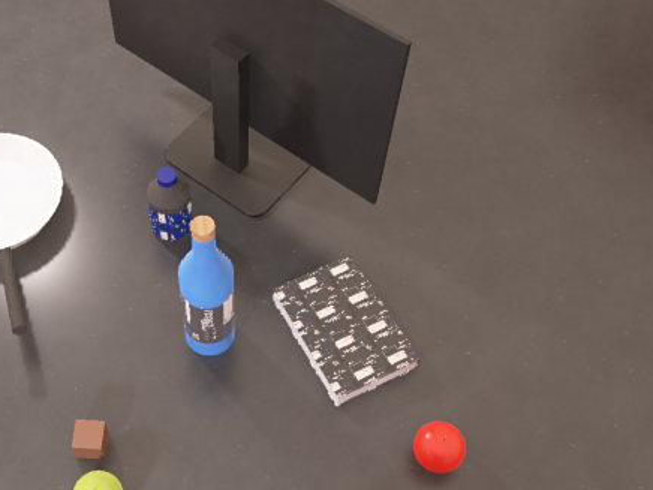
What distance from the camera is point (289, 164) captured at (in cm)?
155.5

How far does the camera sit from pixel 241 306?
55.51 inches

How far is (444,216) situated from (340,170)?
0.24 meters

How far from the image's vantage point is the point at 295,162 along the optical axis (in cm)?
155.8

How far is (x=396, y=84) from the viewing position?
1.18 meters

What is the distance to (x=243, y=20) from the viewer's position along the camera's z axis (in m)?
1.28

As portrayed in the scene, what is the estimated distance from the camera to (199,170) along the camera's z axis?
5.034 feet

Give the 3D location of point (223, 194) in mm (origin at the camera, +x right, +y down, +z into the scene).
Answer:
(-173, -86, 1511)

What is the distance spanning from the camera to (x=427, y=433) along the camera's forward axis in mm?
1261

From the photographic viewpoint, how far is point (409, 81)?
5.546 feet

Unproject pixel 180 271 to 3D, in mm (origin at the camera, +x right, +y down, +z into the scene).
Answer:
(-198, 36, 1212)

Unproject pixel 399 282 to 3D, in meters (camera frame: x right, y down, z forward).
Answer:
(0.114, 0.060, 1.457)

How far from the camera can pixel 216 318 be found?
1.26m
